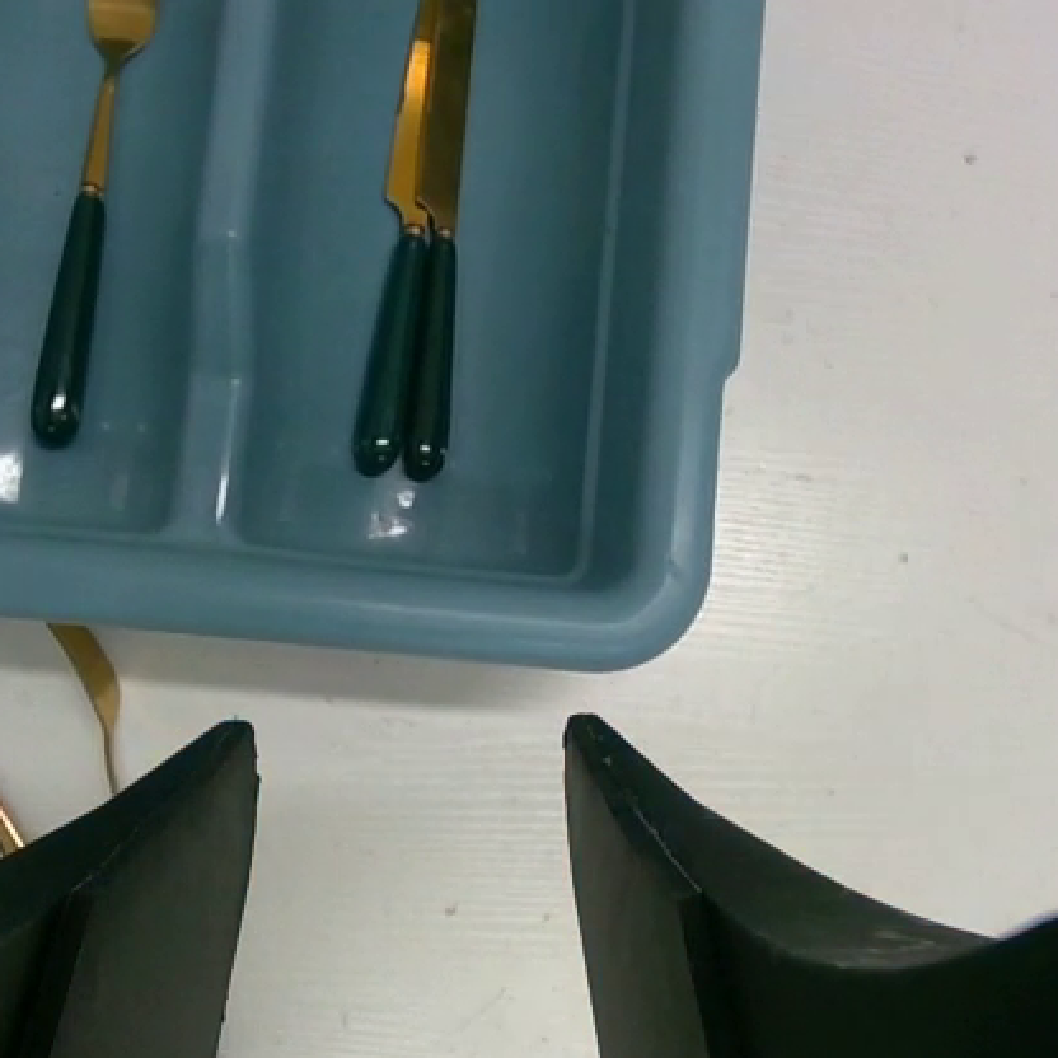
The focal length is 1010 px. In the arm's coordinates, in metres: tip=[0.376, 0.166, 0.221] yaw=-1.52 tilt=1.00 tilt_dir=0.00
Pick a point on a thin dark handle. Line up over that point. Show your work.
Thin dark handle: pixel (64, 362)
Where the gripper would land: (386, 738)
Gap right in the image ≈ -0.104 m
Gap up in the image ≈ 0.122 m
Image right, in the arm's axes = (cos(yaw), sin(yaw)) = (cos(-1.52), sin(-1.52)) = (0.051, -0.999)
Image up, in the arm's axes = (-sin(yaw), cos(yaw)) = (0.999, 0.051)
Move = gap right × image right + gap up × image up = -0.104 × (0.051, -0.999) + 0.122 × (0.999, 0.051) = (0.117, 0.110) m
Goal = tip + move = (0.376, 0.166) + (0.117, 0.110) = (0.493, 0.276) m
Distance to move = √(0.117² + 0.110²) = 0.161 m
Lined up to begin with (within 0.02 m)? 0.161 ≥ 0.02, so no
